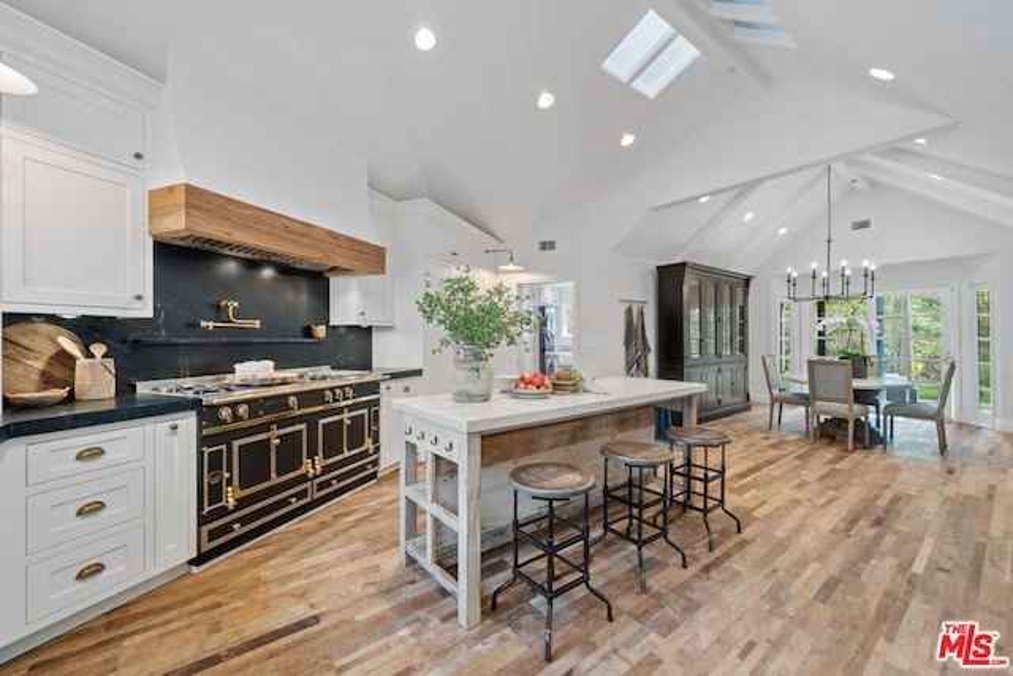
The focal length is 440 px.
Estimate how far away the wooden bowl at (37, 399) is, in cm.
205.1
